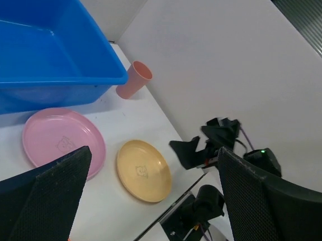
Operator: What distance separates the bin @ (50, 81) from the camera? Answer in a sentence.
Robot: It's 42.2 centimeters away.
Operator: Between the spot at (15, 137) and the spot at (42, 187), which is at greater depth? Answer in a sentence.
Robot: The spot at (15, 137) is deeper.
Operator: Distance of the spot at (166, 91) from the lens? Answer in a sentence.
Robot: It's about 95.4 centimeters away.
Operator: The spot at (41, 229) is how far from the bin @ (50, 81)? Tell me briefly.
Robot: Best guess: 39.1 centimeters.
